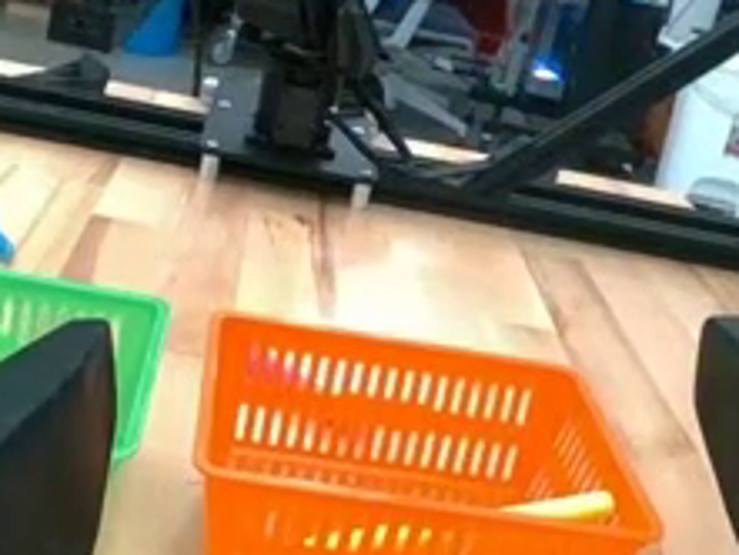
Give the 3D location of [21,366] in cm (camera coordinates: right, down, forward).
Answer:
(-3.0, 0.7, 9.1)

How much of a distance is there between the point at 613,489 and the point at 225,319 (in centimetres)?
15.8

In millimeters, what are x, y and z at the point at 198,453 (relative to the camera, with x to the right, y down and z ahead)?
(-55, 55, 350)

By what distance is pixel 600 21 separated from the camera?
147.94 inches

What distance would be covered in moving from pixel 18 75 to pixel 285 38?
23.8 centimetres

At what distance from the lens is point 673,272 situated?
2.568 ft

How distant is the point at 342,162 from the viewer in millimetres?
776

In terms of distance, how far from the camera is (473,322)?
62.7 cm

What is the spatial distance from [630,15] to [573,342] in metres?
3.533

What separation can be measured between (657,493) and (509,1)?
3410 millimetres

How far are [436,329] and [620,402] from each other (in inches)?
4.11

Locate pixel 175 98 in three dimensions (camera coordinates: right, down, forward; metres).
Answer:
(-0.154, -0.142, 0.844)

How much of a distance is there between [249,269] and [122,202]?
4.32 inches

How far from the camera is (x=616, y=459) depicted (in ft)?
1.315

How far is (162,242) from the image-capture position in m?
0.624

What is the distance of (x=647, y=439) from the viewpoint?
54.4 centimetres

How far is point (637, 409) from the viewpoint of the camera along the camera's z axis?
57.2cm

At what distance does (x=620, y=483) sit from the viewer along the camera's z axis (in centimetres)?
39.1
